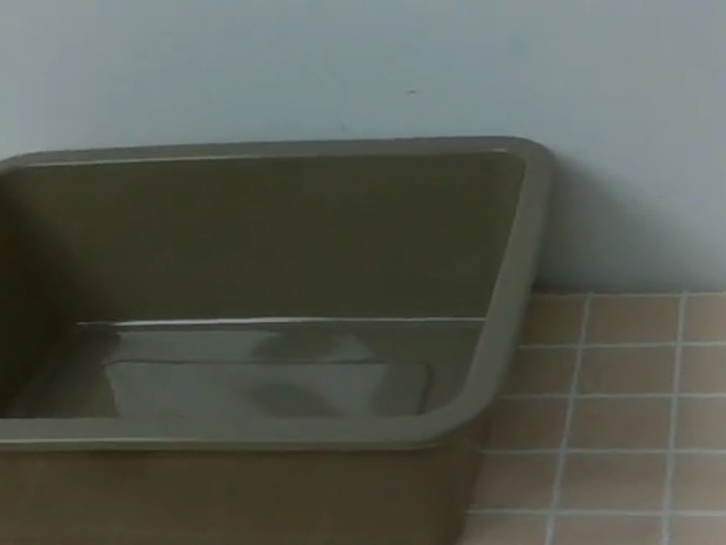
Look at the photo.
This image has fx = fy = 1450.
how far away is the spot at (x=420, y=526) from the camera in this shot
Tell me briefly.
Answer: About 22.9 inches.
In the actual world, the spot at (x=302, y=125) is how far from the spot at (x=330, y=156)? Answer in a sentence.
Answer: They're about 1.3 inches apart.
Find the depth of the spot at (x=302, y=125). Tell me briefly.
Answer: Around 28.8 inches.
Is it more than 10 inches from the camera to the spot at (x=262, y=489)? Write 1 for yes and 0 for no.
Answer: 1
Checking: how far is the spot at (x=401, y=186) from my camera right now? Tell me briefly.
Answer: About 27.9 inches from the camera.
